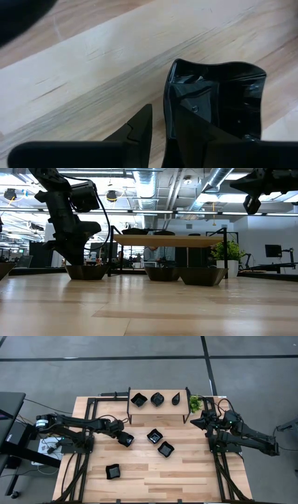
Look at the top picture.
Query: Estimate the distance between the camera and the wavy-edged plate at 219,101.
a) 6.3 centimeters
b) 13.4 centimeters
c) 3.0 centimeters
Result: b)
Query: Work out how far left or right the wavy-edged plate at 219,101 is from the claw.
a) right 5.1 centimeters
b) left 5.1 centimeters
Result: a)
